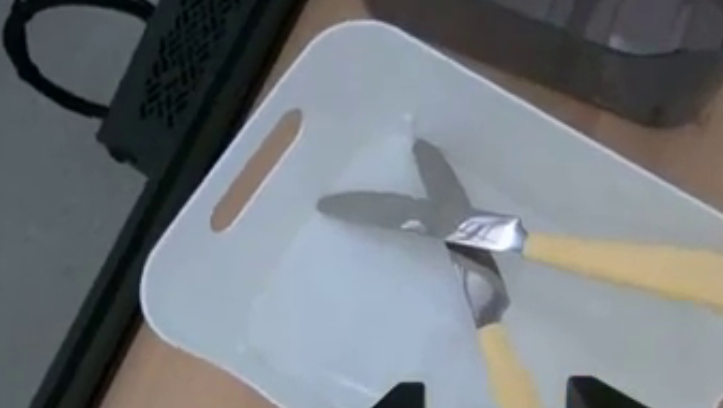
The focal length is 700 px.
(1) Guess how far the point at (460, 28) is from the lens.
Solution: 32.1 cm
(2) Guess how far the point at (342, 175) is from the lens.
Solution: 32.3 cm
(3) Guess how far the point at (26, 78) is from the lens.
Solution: 122.2 cm
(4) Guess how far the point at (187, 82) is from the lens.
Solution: 70.0 cm
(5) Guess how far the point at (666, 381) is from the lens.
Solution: 27.2 cm
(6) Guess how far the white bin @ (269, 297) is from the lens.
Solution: 31.7 cm
